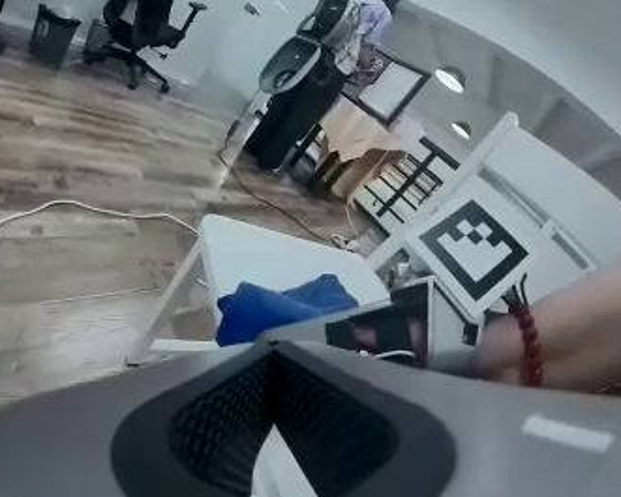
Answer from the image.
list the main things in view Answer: white chair, blue cloth, black-and-white marker, office chair, trash bin, cables, red bead bracelet
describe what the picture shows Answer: A tilted gripper-camera view of a room with a wood-look floor, with a blue cloth on a white chair, a square fiducial marker and someone's arm at the right.
Say the depth of the spot at (248,19). Answer in meters. Answer: Around 2.27 meters.
I'm trying to figure out if the cloth near (280,304) or the spot at (289,109) is closer to the camera. Which? Answer: The cloth near (280,304) is closer to the camera.
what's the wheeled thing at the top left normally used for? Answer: It's normally used for sitting on, usually at a desk.
How far are the spot at (289,109) and the cloth near (280,304) from each other (meters)? Answer: That's roughly 1.84 meters.
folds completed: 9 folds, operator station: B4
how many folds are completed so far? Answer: 9 folds
Camera distance of the spot at (29,83) (meters)? Answer: The spot at (29,83) sits about 0.81 meters away.
